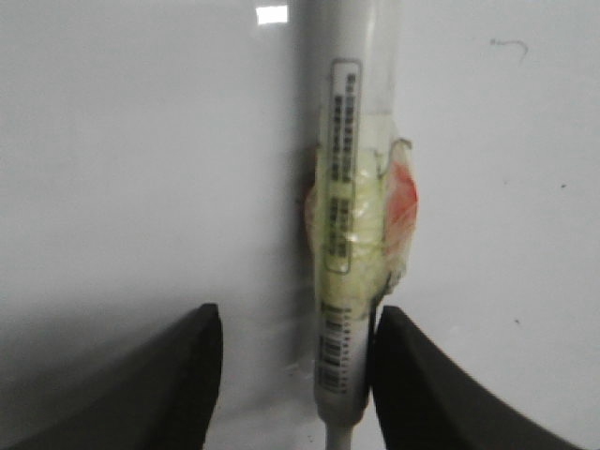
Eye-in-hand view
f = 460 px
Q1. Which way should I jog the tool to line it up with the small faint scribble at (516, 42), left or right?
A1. right

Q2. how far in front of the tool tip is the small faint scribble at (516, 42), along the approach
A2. 25 millimeters

